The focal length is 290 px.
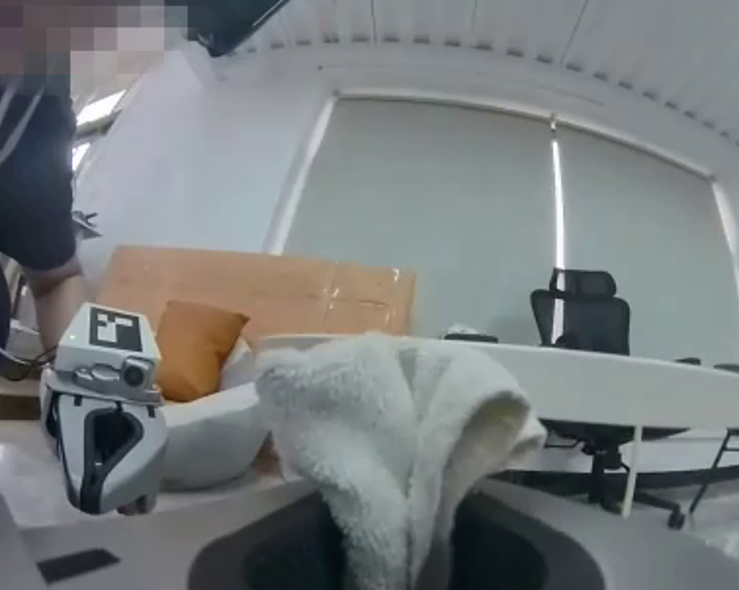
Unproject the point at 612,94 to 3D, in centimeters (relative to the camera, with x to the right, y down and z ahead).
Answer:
(193.6, -172.6, 175.0)

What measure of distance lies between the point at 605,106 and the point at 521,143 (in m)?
0.958

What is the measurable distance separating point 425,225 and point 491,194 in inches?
20.16

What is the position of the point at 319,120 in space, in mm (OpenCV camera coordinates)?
(-407, -1384, 2196)

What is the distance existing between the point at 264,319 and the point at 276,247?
58.1 cm

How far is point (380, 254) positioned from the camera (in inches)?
71.86

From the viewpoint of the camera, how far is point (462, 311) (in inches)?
65.67

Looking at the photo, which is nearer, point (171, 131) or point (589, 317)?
point (589, 317)

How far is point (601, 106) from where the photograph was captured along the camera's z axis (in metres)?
1.842

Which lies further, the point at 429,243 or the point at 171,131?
the point at 171,131

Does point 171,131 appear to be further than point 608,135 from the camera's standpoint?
Yes

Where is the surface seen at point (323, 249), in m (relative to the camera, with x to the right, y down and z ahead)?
(-0.292, -0.293, 1.884)

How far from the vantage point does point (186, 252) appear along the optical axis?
1.701 metres

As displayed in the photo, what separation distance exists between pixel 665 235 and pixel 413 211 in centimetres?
190.2

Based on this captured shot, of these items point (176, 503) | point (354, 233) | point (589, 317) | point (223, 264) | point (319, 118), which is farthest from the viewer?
point (319, 118)

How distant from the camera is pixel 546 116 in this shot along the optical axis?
77.10 inches

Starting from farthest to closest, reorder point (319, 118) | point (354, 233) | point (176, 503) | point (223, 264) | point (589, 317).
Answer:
point (319, 118) → point (354, 233) → point (223, 264) → point (589, 317) → point (176, 503)

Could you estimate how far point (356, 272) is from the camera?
1521mm

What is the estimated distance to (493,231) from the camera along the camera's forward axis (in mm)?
1772

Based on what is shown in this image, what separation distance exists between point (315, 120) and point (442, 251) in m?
1.477

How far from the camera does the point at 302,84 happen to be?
82.83 inches

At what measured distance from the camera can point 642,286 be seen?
4.997 ft

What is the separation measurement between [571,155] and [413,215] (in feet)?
4.374
